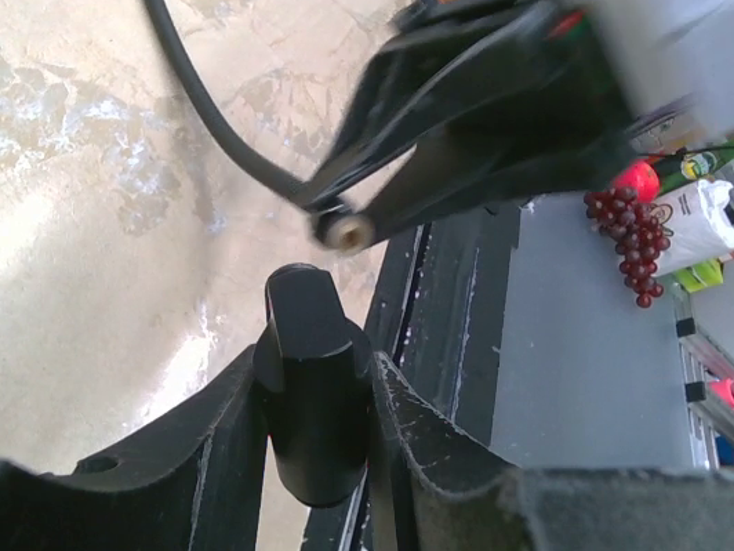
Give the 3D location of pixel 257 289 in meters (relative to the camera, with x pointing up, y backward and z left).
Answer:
(-0.010, -0.373, 0.077)

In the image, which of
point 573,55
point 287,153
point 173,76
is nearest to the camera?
point 573,55

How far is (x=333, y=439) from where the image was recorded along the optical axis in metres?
0.12

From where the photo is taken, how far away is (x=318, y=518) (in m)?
0.34

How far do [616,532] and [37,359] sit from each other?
30.0 centimetres

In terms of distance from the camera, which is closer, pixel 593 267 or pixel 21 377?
pixel 21 377

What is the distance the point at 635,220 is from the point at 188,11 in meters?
0.62

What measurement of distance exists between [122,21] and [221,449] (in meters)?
0.39

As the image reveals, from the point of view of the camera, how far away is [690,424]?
0.75 meters

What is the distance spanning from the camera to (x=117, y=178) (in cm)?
33.2

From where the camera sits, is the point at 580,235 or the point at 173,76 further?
the point at 580,235

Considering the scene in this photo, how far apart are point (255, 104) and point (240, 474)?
39.2cm

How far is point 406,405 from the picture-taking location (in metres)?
0.10

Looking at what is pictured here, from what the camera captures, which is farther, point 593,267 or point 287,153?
point 593,267

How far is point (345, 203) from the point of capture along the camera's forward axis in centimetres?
24.0

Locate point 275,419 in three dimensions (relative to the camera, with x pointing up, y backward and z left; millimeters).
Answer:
(-32, -119, 21)

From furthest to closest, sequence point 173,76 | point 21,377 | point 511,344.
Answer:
point 511,344 > point 173,76 > point 21,377

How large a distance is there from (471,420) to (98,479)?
42.5cm

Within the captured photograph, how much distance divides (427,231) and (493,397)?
16.7cm

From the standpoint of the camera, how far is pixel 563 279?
66.0 cm

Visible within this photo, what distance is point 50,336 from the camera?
276 mm

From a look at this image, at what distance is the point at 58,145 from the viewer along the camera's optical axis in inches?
12.38

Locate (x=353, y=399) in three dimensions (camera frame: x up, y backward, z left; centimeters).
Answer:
(-2.6, -11.3, 0.3)
